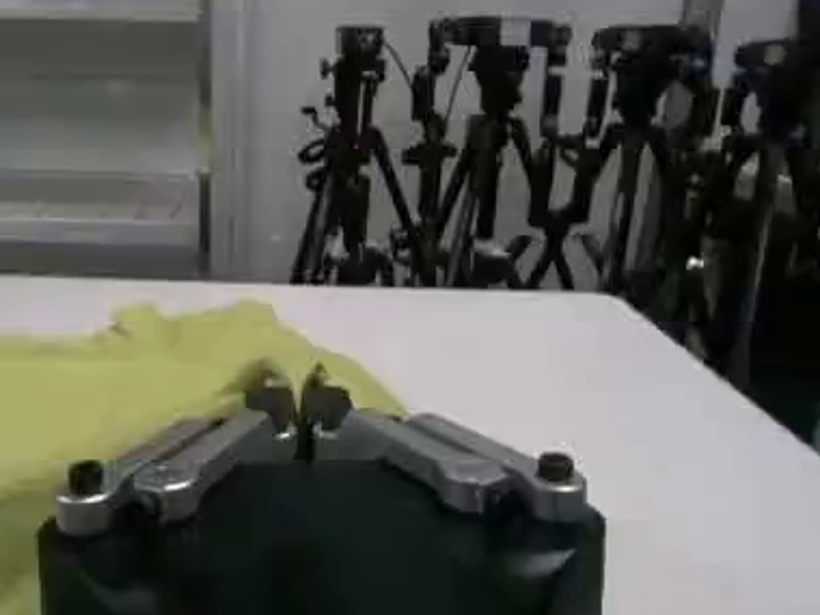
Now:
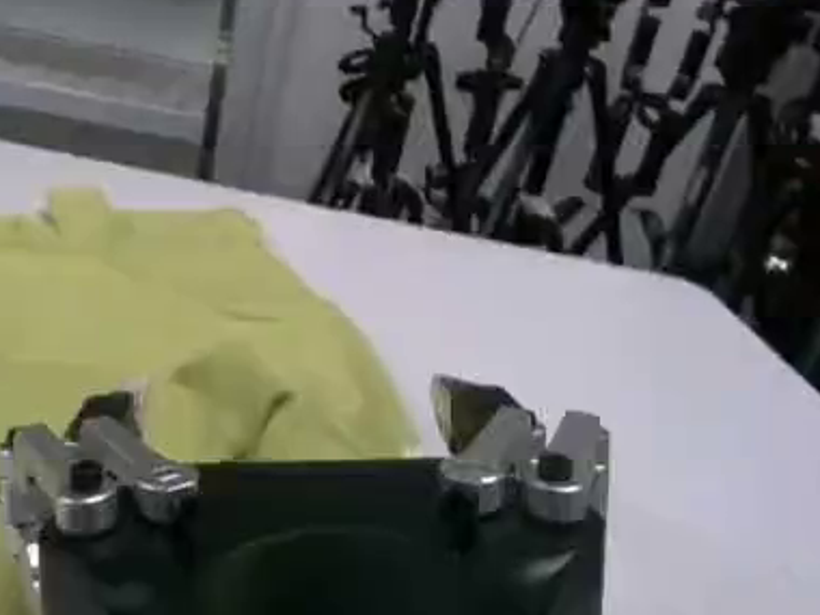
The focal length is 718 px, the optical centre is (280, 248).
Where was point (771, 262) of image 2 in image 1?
[691, 263]
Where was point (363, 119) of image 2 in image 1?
[329, 202]
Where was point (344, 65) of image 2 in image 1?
[303, 156]
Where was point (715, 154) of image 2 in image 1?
[629, 180]
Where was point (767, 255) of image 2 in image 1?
[688, 258]
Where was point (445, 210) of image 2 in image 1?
[413, 267]
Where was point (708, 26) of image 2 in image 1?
[603, 75]
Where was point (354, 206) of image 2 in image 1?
[333, 278]
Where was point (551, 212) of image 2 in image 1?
[504, 252]
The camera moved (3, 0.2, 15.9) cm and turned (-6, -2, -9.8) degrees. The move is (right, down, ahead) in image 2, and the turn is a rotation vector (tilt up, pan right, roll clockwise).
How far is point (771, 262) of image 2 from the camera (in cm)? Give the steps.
Same point in image 1: (691, 263)
Lens distortion: small
Corrected for the turn = (691, 263) rotated by (6, 2, 9.8) degrees = (722, 261)
Shift in x = 722 - 771 = -49 px
Pixels from centre = 722 - 280 = 442 px
Depth = (focal length * move right - pixels from centre * move ahead) / shift = (718 * 3 - 442 * 15.9) / (-49) = (2154 - 7027.8) / (-49) = -4873.8 / (-49) = 99.5 cm
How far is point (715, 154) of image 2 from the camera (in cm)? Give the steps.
Same point in image 1: (629, 180)
Lens distortion: small
Corrected for the turn = (629, 180) rotated by (6, 2, 9.8) degrees = (678, 166)
Shift in x = 678 - 715 = -37 px
Pixels from centre = 678 - 280 = 398 px
Depth = (focal length * move right - pixels from centre * move ahead) / shift = (718 * 3 - 398 * 15.9) / (-37) = (2154 - 6328.2) / (-37) = -4174.2 / (-37) = 112.8 cm
